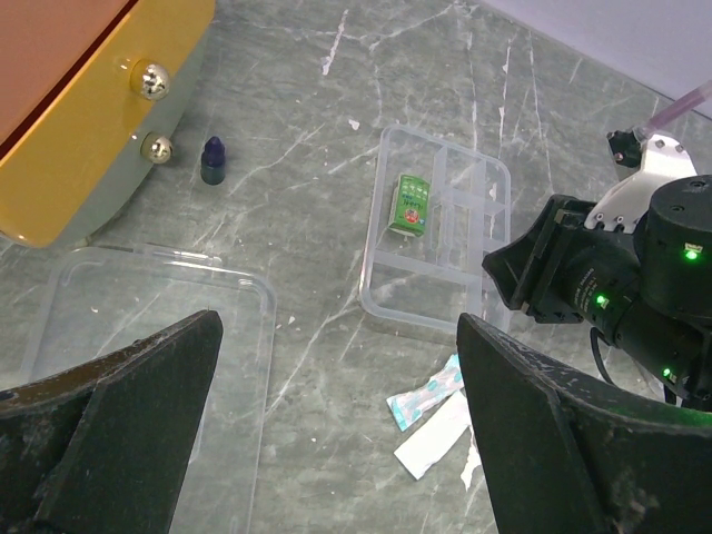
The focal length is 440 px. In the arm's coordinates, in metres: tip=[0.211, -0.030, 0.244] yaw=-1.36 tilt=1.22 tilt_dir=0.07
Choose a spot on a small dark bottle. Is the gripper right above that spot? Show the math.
Small dark bottle: at (214, 152)
Spot straight below the gripper: (259, 378)
Error right in the picture ≈ -0.056 m
Error up in the picture ≈ 0.173 m
Picture right, in the arm's axes = (cos(yaw), sin(yaw)) = (cos(-1.36), sin(-1.36)) = (0.209, -0.978)
Picture up, in the arm's axes = (-sin(yaw), cos(yaw)) = (0.978, 0.209)
Move = error right * picture right + error up * picture up = -0.056 * (0.209, -0.978) + 0.173 * (0.978, 0.209) = (0.157, 0.091) m
Target = tip + move = (0.211, -0.030) + (0.157, 0.091) = (0.368, 0.061) m
Distance to move = sqrt(0.157^2 + 0.091^2) = 0.181 m
Lined up (within 0.02 m)? 0.181 >= 0.02, so no
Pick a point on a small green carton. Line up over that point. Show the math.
Small green carton: at (408, 208)
Spot straight below the gripper: (259, 378)
Error right in the picture ≈ 0.128 m
Error up in the picture ≈ 0.164 m
Picture right, in the arm's axes = (cos(yaw), sin(yaw)) = (cos(-1.36), sin(-1.36)) = (0.209, -0.978)
Picture up, in the arm's axes = (-sin(yaw), cos(yaw)) = (0.978, 0.209)
Move = error right * picture right + error up * picture up = 0.128 * (0.209, -0.978) + 0.164 * (0.978, 0.209) = (0.187, -0.091) m
Target = tip + move = (0.211, -0.030) + (0.187, -0.091) = (0.398, -0.121) m
Distance to move = sqrt(0.187^2 + (-0.091)^2) = 0.208 m
Lined up already (within 0.02 m)? 0.208 >= 0.02, so no
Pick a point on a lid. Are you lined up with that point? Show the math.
Lid: at (421, 280)
Spot straight below the gripper: (259, 378)
Error right in the picture ≈ 0.152 m
Error up in the picture ≈ 0.099 m
Picture right, in the arm's axes = (cos(yaw), sin(yaw)) = (cos(-1.36), sin(-1.36)) = (0.209, -0.978)
Picture up, in the arm's axes = (-sin(yaw), cos(yaw)) = (0.978, 0.209)
Move = error right * picture right + error up * picture up = 0.152 * (0.209, -0.978) + 0.099 * (0.978, 0.209) = (0.129, -0.128) m
Target = tip + move = (0.211, -0.030) + (0.129, -0.128) = (0.340, -0.158) m
Distance to move = sqrt(0.129^2 + (-0.128)^2) = 0.182 m
Lined up (within 0.02 m)? 0.182 >= 0.02, so no
